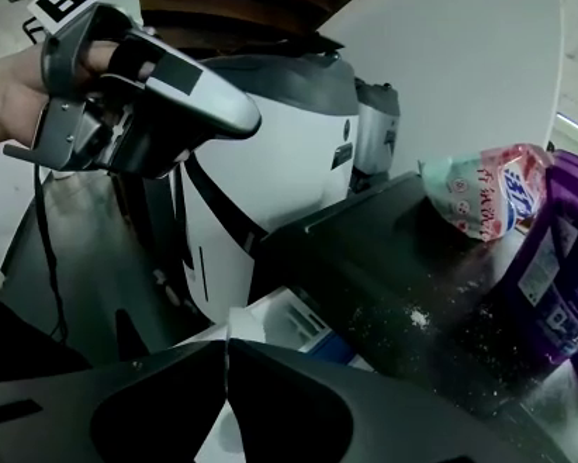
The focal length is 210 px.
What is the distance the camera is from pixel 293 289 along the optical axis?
0.694 feet

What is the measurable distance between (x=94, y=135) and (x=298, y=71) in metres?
0.385

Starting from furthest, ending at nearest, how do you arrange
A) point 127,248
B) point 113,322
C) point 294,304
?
point 127,248 → point 113,322 → point 294,304

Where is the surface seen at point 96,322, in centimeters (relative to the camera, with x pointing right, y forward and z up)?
(-99.4, 76.9, -50.7)

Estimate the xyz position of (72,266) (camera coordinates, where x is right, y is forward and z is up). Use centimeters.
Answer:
(-148.2, 97.2, -25.1)

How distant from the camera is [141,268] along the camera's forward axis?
1.118 m

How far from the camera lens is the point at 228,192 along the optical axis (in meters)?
0.457

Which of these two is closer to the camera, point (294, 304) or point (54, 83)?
point (54, 83)

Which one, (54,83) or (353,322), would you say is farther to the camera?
(353,322)

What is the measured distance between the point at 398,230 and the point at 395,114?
102.3 centimetres

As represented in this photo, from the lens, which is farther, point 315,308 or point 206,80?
point 315,308

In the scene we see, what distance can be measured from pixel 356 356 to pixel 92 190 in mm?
2866

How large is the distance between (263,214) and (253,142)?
15.7 centimetres

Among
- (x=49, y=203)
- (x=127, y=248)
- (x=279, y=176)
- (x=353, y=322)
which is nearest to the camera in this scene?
(x=353, y=322)

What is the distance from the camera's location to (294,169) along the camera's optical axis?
0.442m

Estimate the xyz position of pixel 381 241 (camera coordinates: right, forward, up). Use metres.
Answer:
(0.111, 0.256, -0.011)

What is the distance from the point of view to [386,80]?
115.7cm

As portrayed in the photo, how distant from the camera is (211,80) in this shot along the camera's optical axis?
110mm

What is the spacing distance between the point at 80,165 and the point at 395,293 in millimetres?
282

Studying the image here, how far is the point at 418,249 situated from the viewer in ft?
0.842

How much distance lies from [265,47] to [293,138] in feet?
0.910

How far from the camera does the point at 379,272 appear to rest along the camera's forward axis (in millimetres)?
209

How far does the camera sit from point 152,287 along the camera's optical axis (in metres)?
1.032
